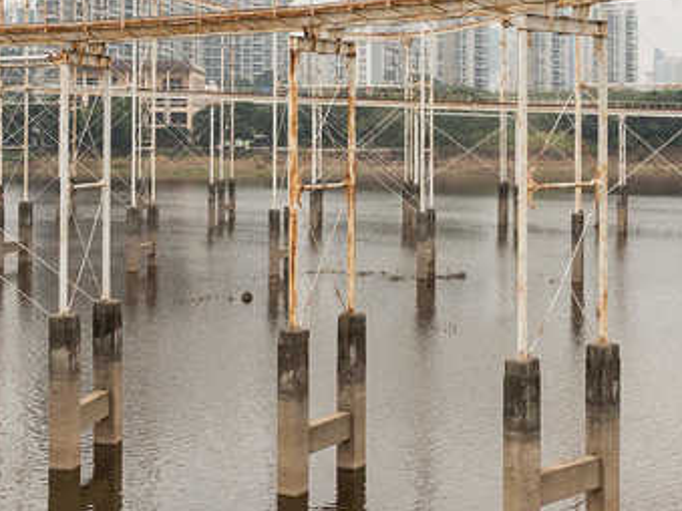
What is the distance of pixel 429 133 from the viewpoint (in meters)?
41.9

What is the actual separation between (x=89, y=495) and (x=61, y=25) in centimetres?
829

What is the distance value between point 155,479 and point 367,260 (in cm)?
2891

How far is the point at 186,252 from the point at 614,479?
35479 mm

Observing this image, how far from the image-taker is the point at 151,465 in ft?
73.1

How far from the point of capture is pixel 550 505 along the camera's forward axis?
1966 cm

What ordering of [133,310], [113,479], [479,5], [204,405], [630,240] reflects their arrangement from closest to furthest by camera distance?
[479,5], [113,479], [204,405], [133,310], [630,240]

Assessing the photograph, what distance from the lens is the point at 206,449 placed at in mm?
23264

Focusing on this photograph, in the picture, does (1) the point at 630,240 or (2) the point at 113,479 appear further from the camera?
(1) the point at 630,240

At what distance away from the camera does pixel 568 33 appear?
1876cm

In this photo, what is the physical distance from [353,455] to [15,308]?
2058cm

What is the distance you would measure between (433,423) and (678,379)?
752 cm

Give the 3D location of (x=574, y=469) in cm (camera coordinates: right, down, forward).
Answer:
(344, 311, 1778)

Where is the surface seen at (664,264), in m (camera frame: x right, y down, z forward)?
(13.64, 0.36, 49.70)

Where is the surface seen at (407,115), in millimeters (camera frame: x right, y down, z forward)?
(3315, -6970, 58588)

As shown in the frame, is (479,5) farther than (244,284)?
No

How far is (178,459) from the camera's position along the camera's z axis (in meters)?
22.6

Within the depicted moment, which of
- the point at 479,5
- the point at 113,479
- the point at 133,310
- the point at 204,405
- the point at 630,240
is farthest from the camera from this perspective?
the point at 630,240

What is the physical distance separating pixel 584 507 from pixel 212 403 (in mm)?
10246

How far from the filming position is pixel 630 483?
21.1m

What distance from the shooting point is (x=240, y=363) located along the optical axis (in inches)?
1209

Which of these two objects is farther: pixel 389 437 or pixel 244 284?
pixel 244 284

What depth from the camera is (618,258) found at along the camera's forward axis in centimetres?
5192
